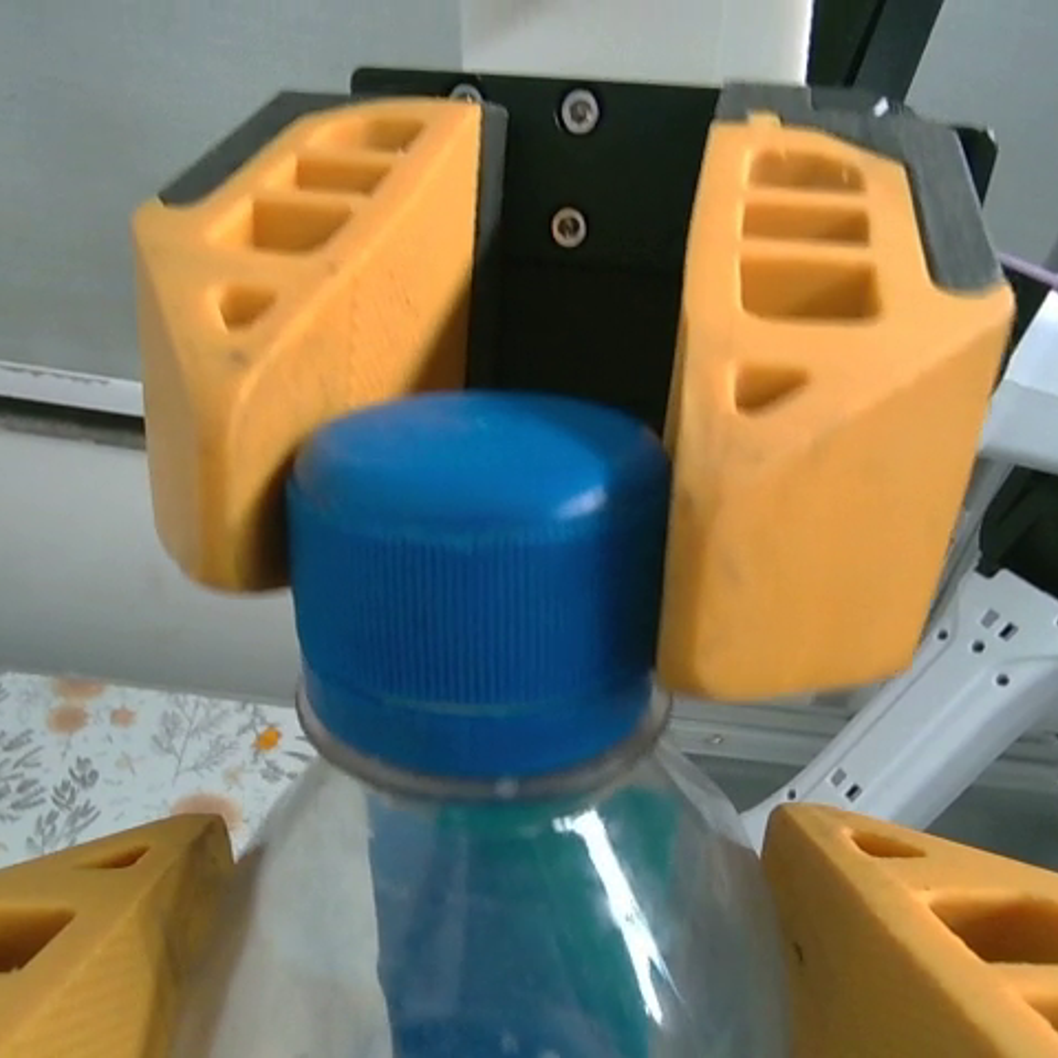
Question: If you index the photo as a matrix with rows counted from the top, does the blue cap at pixel (477, 534) sit in a later row than the blue-capped Fiji bottle at pixel (497, 871)?
Answer: No

Question: Suppose a haze effect is added that grows stronger toward the top of the picture; which of the blue cap at pixel (477, 534) or the blue-capped Fiji bottle at pixel (497, 871) looks hazier?
Answer: The blue cap

